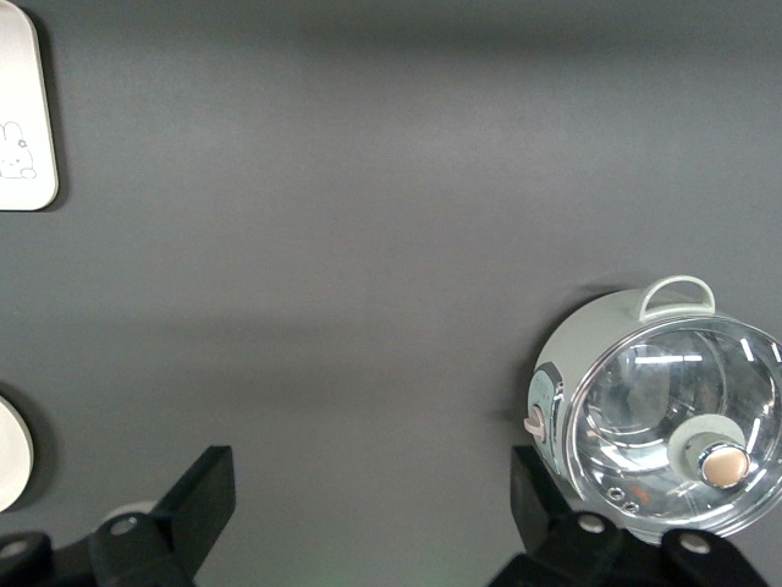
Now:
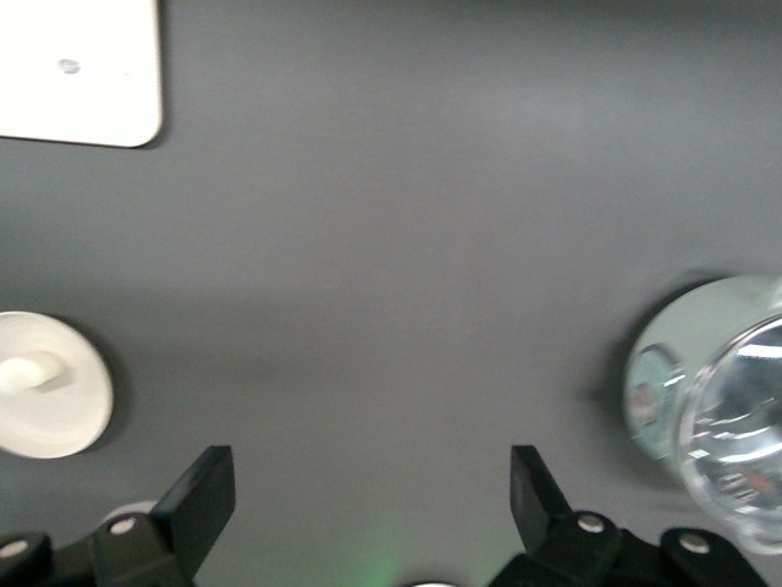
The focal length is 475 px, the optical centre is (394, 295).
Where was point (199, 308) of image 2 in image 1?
[114, 358]
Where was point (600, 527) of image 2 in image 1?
on the gripper
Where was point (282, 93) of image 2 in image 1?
[171, 149]
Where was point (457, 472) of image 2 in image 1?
[382, 500]
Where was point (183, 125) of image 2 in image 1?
[81, 186]
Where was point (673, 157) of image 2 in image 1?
[550, 180]
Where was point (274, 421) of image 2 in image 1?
hidden
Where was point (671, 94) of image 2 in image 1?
[540, 122]
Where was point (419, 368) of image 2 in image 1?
[332, 401]
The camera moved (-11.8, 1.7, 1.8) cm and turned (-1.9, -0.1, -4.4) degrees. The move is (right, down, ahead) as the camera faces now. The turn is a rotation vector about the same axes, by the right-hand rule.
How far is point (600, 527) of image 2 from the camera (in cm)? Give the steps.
Same point in image 1: it moves with the camera, so can't triangulate
Depth ≈ 10.1 cm
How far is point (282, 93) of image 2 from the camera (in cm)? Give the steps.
Same point in image 1: (171, 149)
Lens distortion: small
With the camera's turn undone = (171, 149) rotated by (1.9, 0.1, 4.4) degrees = (182, 115)
Disparity in x = 182 - 282 = -100 px
Pixels from centre = 182 - 394 = -212 px
Depth = (focal length · move right - pixels from centre · move ahead) / disparity = (475 · (-11.8) - (-212) · 1.8) / (-100) = (-5605 - (-381.6)) / (-100) = -5223.4 / (-100) = 52.2 cm
